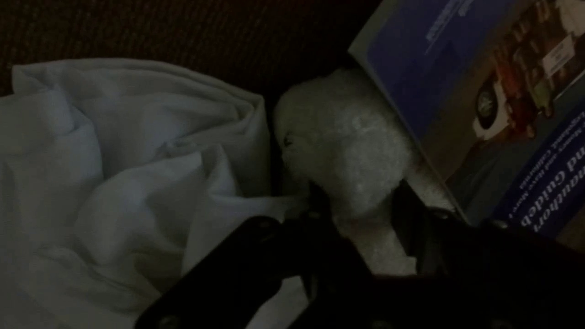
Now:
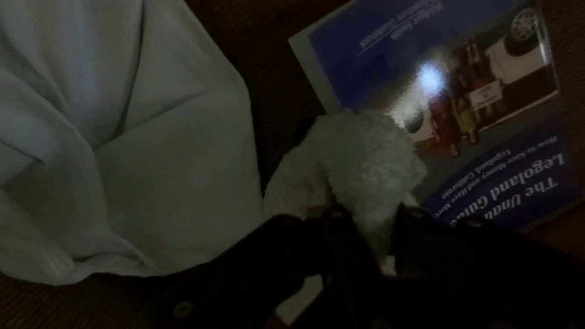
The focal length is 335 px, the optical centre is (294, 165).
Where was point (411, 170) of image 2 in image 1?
moved
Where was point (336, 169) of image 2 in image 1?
moved
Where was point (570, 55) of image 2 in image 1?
out of view
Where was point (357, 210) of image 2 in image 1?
on the gripper
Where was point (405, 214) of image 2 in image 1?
on the gripper
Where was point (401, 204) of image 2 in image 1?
on the gripper
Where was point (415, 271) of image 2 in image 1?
on the gripper
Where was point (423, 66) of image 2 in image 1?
moved
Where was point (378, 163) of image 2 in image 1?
moved
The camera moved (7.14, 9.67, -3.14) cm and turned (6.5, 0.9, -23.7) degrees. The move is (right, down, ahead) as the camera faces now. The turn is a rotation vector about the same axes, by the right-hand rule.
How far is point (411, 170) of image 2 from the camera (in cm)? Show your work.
In image 1: it moved, so can't triangulate
Depth by eye: about 15.0 cm
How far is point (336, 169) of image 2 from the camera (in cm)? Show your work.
In image 1: it moved, so can't triangulate
Depth by eye: about 14.6 cm
